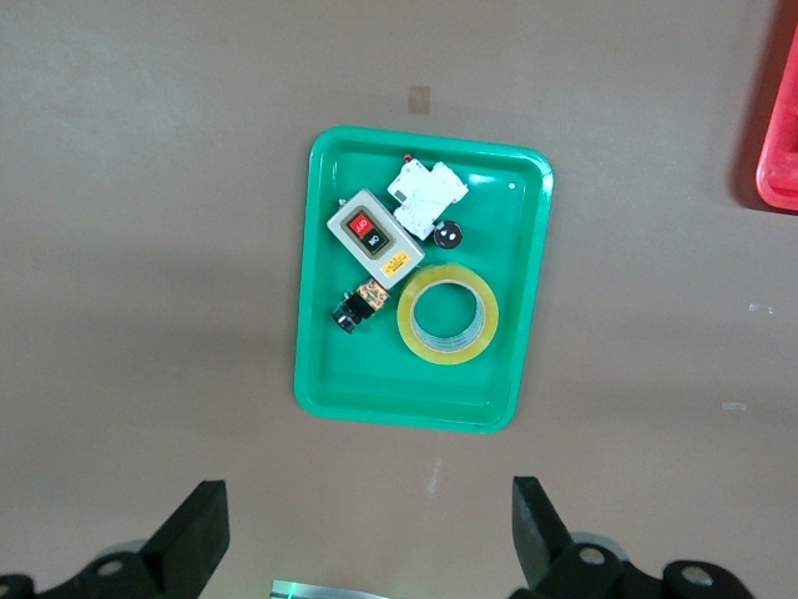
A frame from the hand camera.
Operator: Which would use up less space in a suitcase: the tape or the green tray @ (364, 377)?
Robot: the tape
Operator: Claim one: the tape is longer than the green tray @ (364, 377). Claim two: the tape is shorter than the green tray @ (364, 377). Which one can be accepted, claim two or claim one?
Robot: claim two
